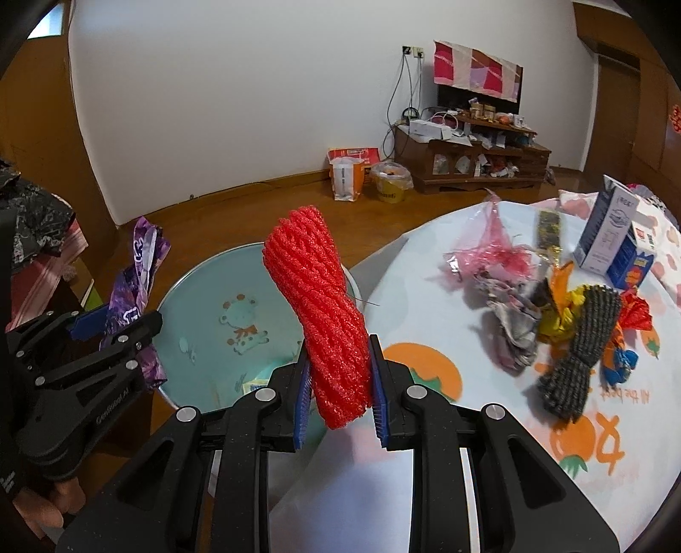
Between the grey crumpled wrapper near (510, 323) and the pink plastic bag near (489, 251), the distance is 71 mm.
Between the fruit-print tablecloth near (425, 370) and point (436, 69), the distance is 2017 mm.
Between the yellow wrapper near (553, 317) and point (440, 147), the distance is 1649 mm.
